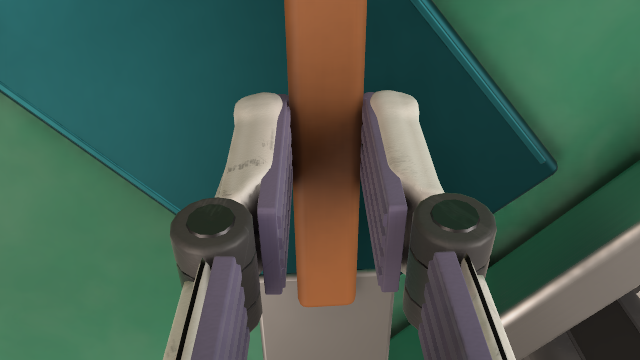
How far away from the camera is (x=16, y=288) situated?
0.24 meters

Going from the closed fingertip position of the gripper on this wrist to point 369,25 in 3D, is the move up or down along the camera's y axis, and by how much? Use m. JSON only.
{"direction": "up", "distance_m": 0.045}

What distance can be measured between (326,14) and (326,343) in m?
0.12

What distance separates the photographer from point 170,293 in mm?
248

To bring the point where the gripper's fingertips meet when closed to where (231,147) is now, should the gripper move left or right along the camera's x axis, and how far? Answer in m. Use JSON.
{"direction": "left", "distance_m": 0.021}

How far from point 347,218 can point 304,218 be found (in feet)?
0.04

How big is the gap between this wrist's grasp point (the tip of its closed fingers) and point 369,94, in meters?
0.02

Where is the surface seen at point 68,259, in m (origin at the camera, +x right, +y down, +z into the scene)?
(-0.102, 0.032, 0.232)

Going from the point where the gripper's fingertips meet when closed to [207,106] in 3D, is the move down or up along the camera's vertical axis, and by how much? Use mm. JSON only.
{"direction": "up", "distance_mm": 21}

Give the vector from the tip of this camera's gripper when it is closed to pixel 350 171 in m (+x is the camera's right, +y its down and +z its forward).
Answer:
(0.006, 0.001, 0.011)

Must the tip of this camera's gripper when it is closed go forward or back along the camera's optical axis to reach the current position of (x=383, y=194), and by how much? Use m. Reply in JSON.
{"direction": "back", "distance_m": 0.024}

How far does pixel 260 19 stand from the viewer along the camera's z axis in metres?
0.17

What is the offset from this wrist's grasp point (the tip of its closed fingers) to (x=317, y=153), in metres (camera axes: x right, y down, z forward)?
(-0.002, -0.004, 0.008)

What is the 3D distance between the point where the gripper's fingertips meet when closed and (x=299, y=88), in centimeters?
2.0

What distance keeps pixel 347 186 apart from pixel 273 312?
57 millimetres

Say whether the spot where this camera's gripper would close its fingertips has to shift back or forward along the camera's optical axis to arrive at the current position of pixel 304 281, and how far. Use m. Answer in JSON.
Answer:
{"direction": "forward", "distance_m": 0.034}

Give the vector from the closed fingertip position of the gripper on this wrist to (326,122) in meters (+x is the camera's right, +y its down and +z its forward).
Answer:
(0.000, -0.011, 0.003)

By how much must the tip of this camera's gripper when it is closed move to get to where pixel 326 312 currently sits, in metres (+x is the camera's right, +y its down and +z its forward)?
(0.000, 0.046, 0.049)

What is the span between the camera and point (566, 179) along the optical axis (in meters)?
0.23

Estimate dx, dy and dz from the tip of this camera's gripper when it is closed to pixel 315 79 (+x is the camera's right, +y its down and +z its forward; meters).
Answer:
(-0.003, -0.020, -0.004)
